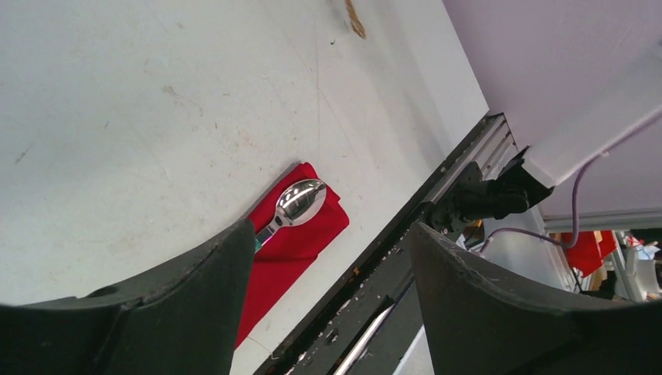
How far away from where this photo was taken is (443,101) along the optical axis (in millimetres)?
619

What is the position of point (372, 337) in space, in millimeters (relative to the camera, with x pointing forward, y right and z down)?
(416, 50, 185)

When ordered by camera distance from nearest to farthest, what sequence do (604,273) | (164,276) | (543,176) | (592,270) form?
(164,276), (543,176), (592,270), (604,273)

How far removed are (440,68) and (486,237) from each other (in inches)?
13.02

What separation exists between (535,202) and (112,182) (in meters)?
0.506

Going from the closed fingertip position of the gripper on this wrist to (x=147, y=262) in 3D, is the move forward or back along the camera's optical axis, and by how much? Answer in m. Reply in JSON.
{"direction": "forward", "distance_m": 0.130}

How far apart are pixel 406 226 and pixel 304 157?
19.6 centimetres

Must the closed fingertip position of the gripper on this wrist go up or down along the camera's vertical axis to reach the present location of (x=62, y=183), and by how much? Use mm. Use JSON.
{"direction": "up", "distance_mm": 21}

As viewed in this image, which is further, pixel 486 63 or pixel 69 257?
pixel 486 63

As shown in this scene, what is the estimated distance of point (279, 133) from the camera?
383 millimetres

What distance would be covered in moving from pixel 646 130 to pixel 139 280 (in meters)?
0.845

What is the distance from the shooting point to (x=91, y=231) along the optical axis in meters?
0.259

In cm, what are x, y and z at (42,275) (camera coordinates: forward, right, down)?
(23.7, -20.7, 6.2)

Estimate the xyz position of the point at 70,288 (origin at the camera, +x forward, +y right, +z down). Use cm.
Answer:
(24.5, -19.4, 7.4)

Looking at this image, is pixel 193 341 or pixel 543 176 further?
pixel 543 176

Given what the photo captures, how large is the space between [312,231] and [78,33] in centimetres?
27.5

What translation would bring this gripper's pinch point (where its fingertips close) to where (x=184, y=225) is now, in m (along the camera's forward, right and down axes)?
(0.153, -0.132, 0.015)

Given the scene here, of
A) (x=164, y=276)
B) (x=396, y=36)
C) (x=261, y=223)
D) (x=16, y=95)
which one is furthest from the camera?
(x=396, y=36)

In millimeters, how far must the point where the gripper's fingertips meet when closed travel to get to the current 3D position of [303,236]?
218

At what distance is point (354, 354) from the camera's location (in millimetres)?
395

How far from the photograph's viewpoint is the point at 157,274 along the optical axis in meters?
0.087

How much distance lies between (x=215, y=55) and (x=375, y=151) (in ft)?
0.796

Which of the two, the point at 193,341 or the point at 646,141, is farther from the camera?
the point at 646,141

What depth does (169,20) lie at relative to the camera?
1.060 ft

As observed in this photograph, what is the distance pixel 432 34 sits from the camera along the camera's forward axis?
0.637 m

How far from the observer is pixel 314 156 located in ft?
1.341

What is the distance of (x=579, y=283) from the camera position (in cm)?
91.2
